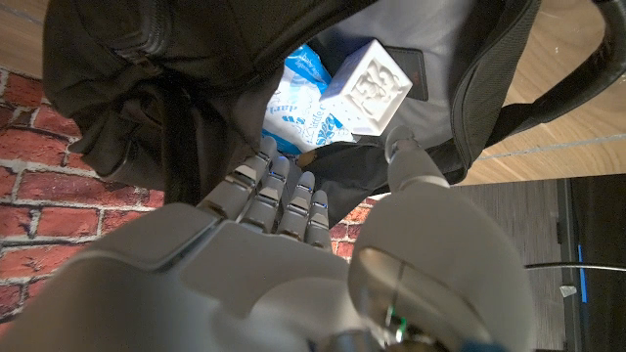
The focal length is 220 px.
**is the surface at (561, 133) behind the surface at (550, 22) depth-wise
Write 1 for yes and 0 for no.**
1

**Say which is more distant from the camera: the surface at (314, 90) or the surface at (98, 75).**
the surface at (314, 90)

**Say how far the surface at (461, 44) is from the surface at (314, 90). In centimeters, please.**
13.5 centimeters

